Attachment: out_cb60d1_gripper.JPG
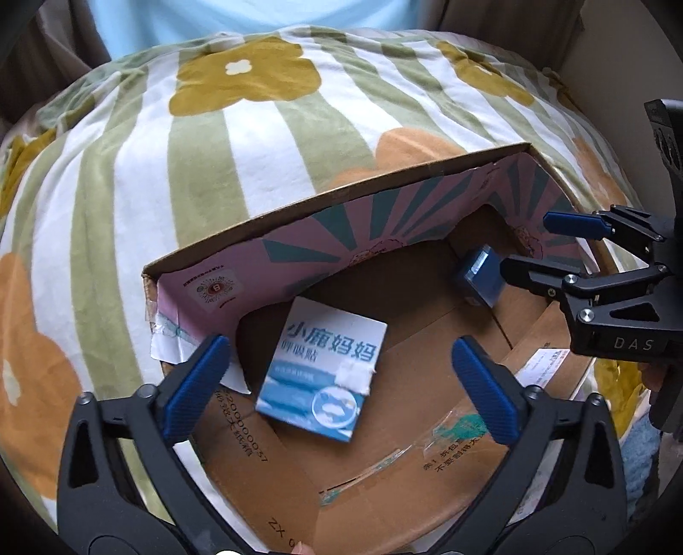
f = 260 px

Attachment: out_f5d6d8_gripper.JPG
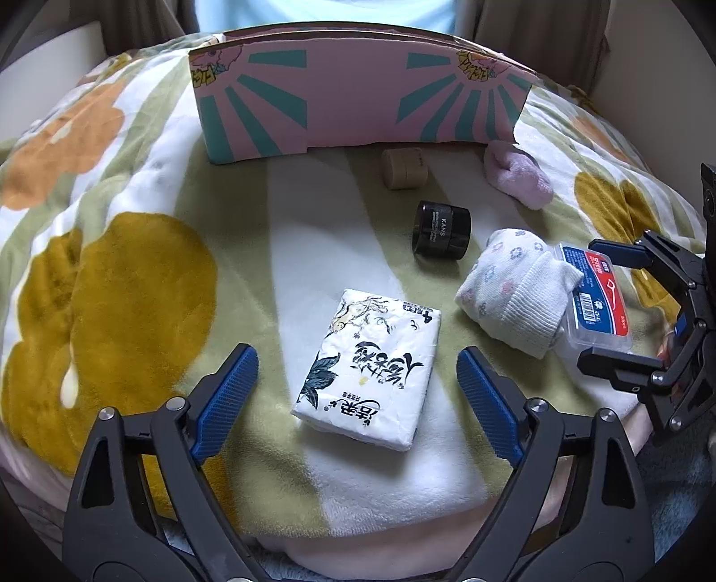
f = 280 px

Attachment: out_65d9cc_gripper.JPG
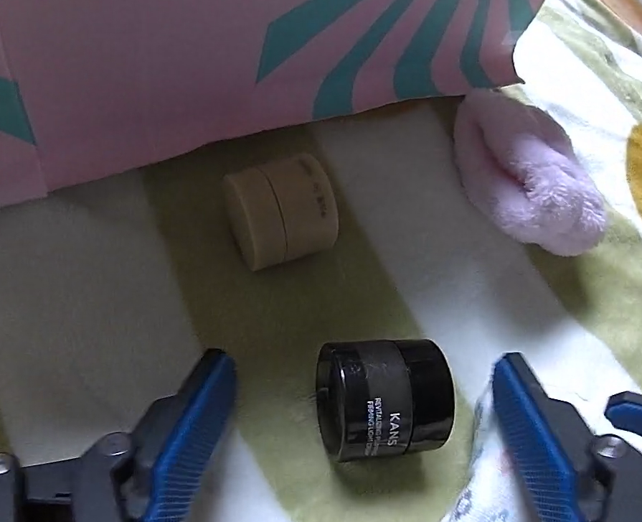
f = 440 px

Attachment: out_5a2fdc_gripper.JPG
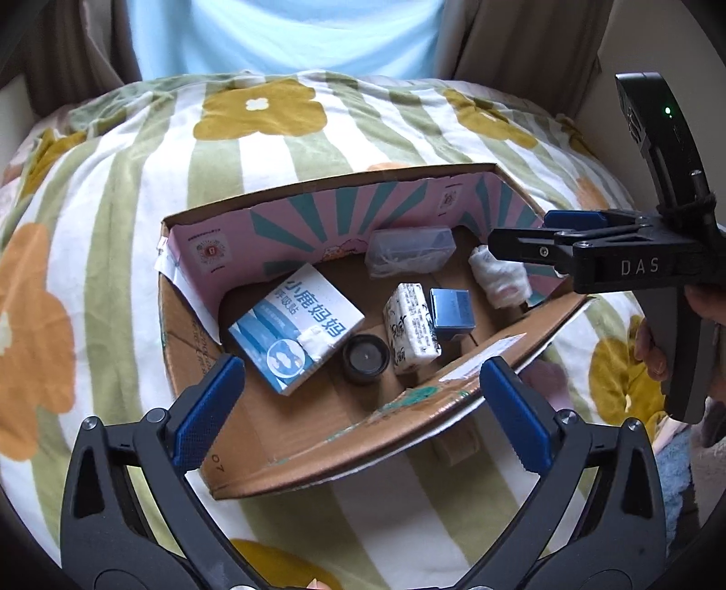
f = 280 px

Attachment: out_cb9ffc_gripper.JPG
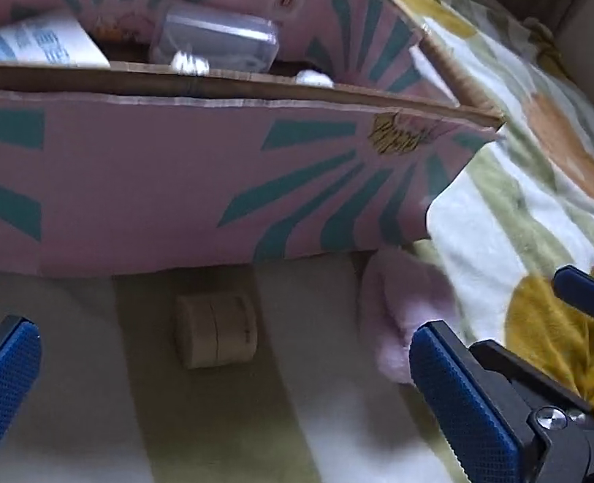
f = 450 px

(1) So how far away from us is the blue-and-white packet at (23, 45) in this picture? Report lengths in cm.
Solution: 18.5
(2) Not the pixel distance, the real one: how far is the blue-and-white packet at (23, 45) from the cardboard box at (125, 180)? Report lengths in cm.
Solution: 12.0
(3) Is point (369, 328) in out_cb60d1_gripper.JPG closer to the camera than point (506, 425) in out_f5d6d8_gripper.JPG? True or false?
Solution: false
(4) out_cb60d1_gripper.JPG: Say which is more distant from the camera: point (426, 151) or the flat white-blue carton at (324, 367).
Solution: point (426, 151)
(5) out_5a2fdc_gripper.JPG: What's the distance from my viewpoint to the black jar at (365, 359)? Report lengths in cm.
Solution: 20.3
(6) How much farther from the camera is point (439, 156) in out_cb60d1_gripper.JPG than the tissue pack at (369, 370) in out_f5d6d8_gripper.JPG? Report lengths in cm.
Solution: 18.2
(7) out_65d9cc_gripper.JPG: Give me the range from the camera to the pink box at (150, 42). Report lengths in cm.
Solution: 10.6
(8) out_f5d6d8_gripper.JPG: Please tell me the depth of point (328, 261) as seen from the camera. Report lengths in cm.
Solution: 16.0
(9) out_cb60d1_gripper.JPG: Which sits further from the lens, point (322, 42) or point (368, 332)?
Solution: point (322, 42)
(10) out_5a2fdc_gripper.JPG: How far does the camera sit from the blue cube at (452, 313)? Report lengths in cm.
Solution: 22.6
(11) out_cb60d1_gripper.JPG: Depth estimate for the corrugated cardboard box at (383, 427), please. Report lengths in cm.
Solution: 17.0
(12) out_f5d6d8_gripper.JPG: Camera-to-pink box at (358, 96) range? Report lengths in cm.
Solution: 18.2
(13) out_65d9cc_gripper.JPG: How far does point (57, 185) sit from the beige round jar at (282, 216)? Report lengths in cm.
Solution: 7.9
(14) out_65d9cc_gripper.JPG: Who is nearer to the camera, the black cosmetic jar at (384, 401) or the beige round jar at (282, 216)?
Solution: black cosmetic jar
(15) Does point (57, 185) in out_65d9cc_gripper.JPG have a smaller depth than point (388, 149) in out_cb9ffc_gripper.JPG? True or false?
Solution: true
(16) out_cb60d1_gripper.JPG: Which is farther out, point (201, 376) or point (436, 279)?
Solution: point (436, 279)
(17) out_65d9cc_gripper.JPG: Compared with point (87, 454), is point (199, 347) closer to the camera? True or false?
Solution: false
